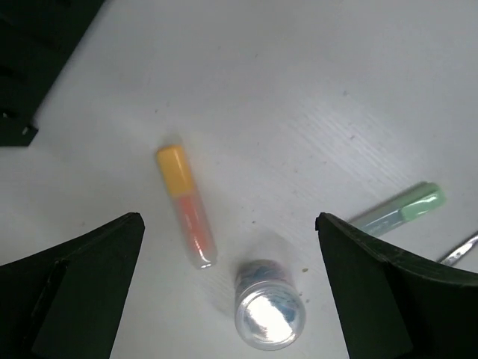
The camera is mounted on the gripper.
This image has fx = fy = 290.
Q1. If this shot were displayed unmirrored, unlike a selfie preview, is the orange highlighter at 172,160 on the right or left of the green highlighter at 426,197?
A1. left

Q2. Would it be false to say the green highlighter at 426,197 is to the left of the orange highlighter at 172,160 from the camera's view?
A2. yes

